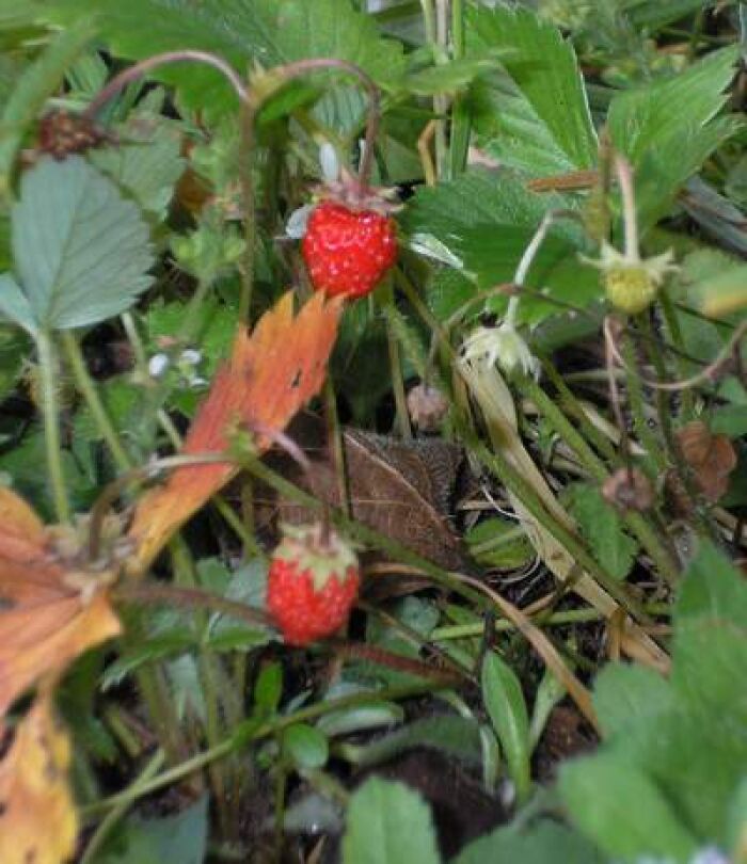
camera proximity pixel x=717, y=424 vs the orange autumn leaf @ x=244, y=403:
The orange autumn leaf @ x=244, y=403
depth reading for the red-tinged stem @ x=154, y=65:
25cm
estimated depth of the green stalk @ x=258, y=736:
26cm
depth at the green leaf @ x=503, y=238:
27cm
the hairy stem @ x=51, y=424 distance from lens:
26cm
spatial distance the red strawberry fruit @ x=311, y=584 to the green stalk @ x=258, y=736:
3cm
